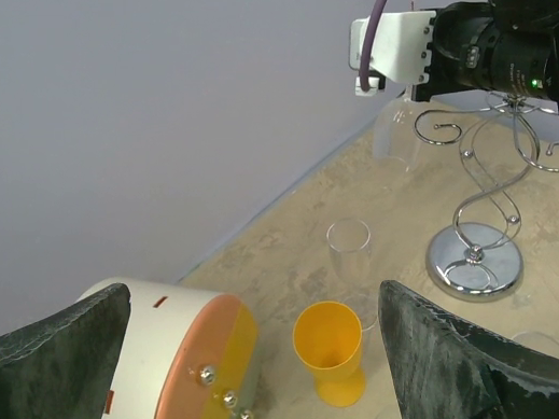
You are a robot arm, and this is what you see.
Checking: how far is the point at column 200, row 0 from my camera right now? -> 60.1 cm
the point at column 161, row 89 or the point at column 472, row 57 nearer to camera -> the point at column 472, row 57
What's nearer the camera in this picture, the point at column 112, row 131 or the point at column 497, row 138? -> the point at column 112, row 131
Would you say the point at column 257, row 257 or the point at column 161, row 176 is farther from the camera? -> the point at column 257, row 257
